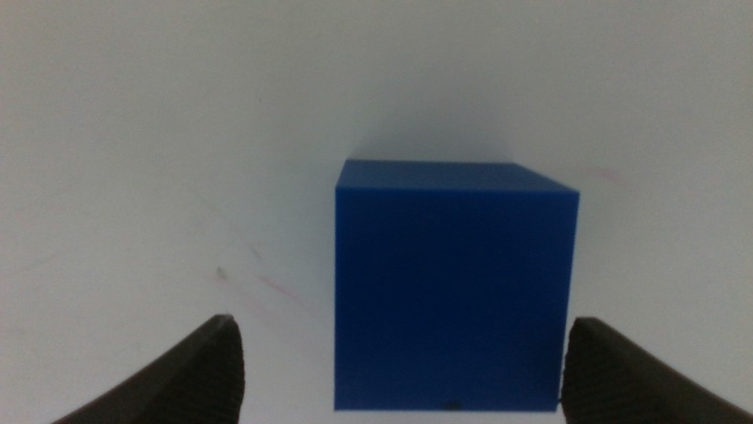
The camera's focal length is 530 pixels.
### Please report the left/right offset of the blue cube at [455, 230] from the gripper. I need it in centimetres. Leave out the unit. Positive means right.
1.1

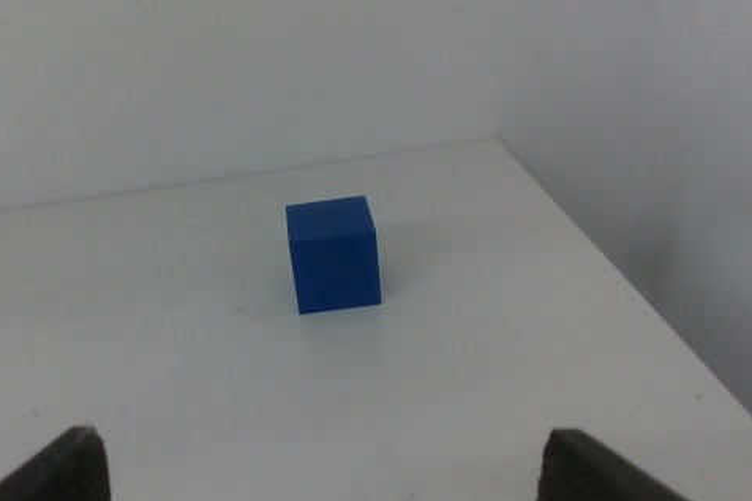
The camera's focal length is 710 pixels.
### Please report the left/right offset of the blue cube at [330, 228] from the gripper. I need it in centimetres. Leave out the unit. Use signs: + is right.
1.7

